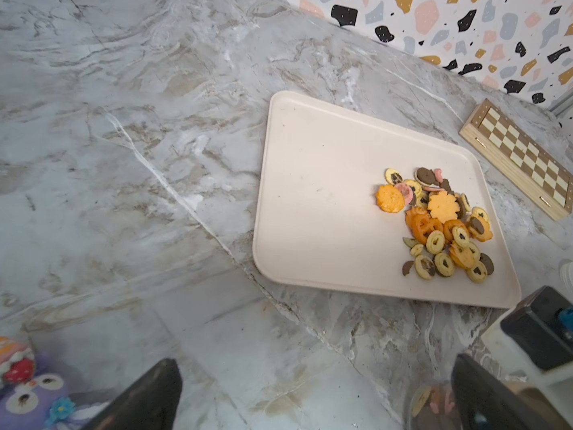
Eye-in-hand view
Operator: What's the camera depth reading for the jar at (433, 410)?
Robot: Roughly 9.1 in
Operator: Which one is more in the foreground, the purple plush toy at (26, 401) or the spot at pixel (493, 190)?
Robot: The purple plush toy at (26, 401)
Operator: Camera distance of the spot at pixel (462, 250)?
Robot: Roughly 13.6 in
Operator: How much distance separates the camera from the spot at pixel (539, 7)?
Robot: Roughly 20.3 in
